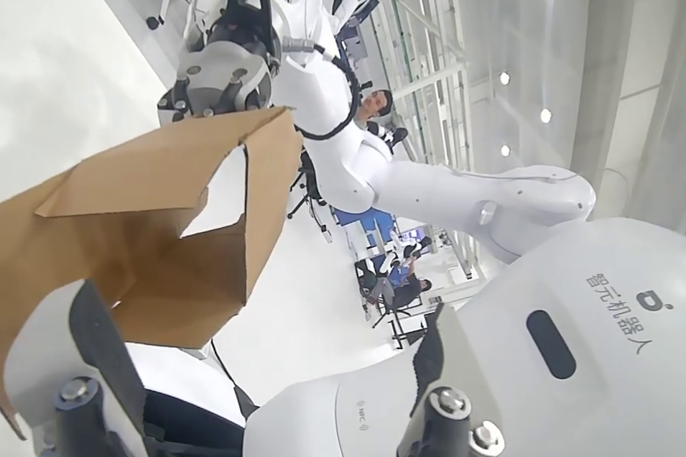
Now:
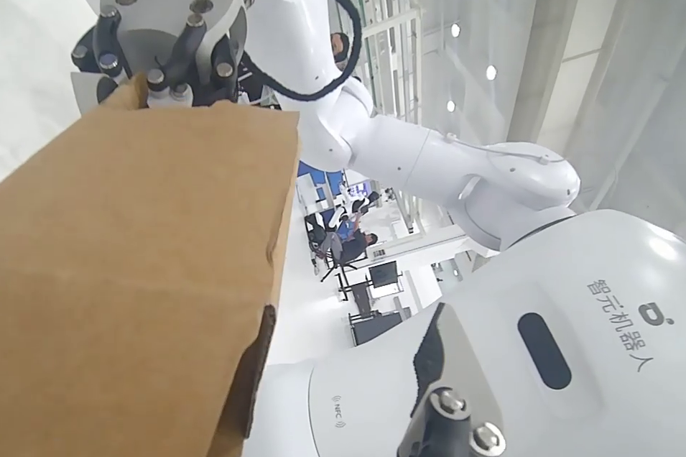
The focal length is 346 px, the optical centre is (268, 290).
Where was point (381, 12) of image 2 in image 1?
[428, 68]
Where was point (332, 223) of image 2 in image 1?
[384, 268]
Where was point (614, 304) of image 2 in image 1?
[612, 293]
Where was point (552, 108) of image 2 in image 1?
[614, 147]
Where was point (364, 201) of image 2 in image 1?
[416, 246]
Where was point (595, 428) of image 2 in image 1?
[601, 414]
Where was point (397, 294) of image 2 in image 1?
hidden
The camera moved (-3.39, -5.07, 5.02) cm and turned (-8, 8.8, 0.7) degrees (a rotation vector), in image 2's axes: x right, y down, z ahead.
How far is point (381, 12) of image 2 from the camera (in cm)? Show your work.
Same point in image 1: (428, 68)
Lens distortion: too large to triangulate
Depth ≈ 496.8 cm
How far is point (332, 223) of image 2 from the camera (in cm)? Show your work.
Same point in image 1: (384, 268)
Lens distortion: small
Corrected for the turn = (384, 268) rotated by (8, -8.8, -0.7) degrees = (328, 219)
Shift in x = 328 - 332 = -4 px, too small to triangulate
Depth ≈ 599.2 cm
